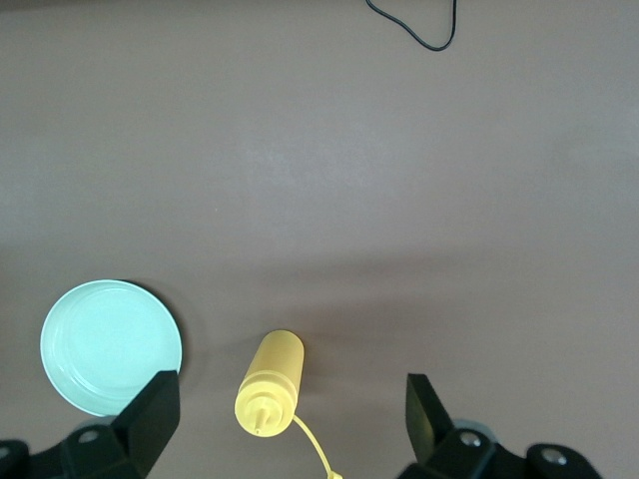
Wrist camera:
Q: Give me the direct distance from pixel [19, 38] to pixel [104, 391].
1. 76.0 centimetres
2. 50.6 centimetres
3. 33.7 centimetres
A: 2.
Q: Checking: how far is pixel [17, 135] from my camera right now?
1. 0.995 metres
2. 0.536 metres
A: 2.
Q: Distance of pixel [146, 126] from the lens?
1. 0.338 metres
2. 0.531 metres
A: 2.
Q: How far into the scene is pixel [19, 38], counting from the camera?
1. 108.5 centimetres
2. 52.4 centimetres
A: 2.
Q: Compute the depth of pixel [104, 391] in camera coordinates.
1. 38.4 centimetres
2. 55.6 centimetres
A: 2.
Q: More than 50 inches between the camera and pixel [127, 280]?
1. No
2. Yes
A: 1.
